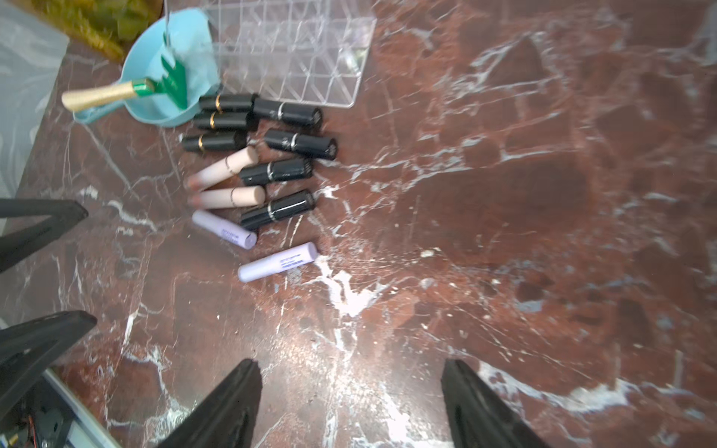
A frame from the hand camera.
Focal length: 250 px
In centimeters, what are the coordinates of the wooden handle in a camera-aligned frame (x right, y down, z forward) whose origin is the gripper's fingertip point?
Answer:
(-33.9, -19.7, 21.8)
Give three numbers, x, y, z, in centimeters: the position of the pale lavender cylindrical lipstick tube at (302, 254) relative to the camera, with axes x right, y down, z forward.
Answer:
(-4.3, 2.4, 22.7)
